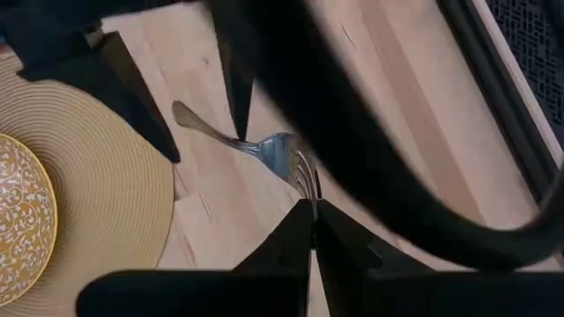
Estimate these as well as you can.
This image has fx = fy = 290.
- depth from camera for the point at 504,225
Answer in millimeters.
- 290 mm
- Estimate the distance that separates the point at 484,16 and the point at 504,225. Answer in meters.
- 0.215 m
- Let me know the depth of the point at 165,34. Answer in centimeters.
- 34.5 cm
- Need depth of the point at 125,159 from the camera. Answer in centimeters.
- 34.6 cm
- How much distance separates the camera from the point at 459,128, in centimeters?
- 29.8 cm
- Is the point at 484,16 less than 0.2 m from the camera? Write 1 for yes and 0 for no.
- 0
